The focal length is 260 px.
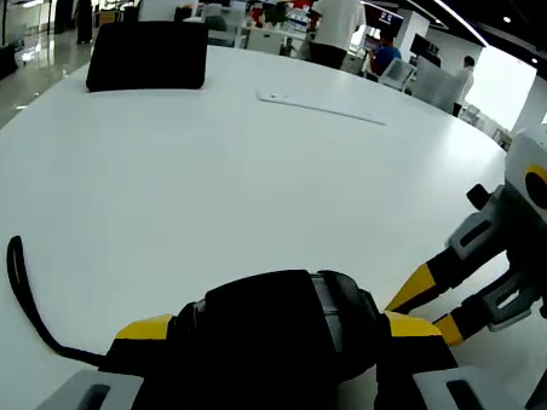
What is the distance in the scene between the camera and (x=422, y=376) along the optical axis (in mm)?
52

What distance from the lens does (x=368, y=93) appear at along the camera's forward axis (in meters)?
0.697

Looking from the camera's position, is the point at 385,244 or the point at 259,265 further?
the point at 385,244

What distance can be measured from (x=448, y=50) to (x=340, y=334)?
7352 millimetres

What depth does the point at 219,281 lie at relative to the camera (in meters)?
0.165

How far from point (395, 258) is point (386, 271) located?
2.2cm

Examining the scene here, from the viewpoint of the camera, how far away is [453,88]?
1.448 metres

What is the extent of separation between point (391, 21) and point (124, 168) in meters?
4.557

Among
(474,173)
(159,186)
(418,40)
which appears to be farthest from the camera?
(418,40)

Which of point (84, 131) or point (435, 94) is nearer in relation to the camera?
point (84, 131)

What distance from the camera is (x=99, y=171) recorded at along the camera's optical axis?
0.207 metres

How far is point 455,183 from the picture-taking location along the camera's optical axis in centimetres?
38.3

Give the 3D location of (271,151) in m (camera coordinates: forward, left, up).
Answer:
(0.298, 0.003, 0.062)

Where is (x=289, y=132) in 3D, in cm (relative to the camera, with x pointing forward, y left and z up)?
(34.9, -2.2, 10.1)

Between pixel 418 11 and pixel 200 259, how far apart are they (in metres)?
7.240

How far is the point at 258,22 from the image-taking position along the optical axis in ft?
9.969

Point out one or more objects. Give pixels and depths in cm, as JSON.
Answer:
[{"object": "case", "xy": [276, 351], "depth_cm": 6.8}]

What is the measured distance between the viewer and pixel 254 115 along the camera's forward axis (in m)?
0.365
